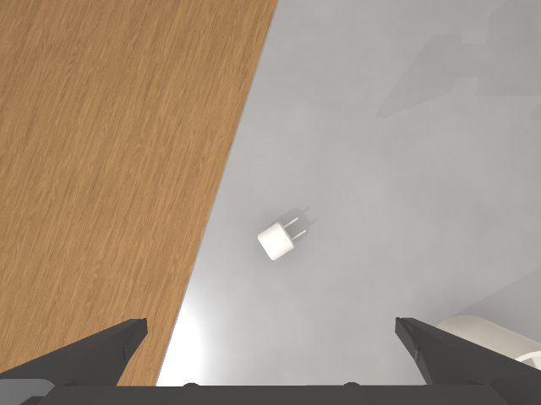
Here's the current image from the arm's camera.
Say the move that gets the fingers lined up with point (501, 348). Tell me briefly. Roughly 15.4 centimetres to the right and 6.4 centimetres down.
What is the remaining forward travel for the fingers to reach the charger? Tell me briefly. 14.1 centimetres or so.
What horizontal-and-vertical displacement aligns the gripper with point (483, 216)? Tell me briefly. Roughly 19.4 centimetres to the right and 0.8 centimetres up.
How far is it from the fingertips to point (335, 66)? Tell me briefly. 26.0 centimetres away.
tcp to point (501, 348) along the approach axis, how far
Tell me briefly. About 7.6 centimetres, forward only.
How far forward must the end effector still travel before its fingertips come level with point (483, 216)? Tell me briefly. About 16.4 centimetres.
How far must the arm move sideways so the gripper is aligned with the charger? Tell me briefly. Around 0.6 centimetres to the right.
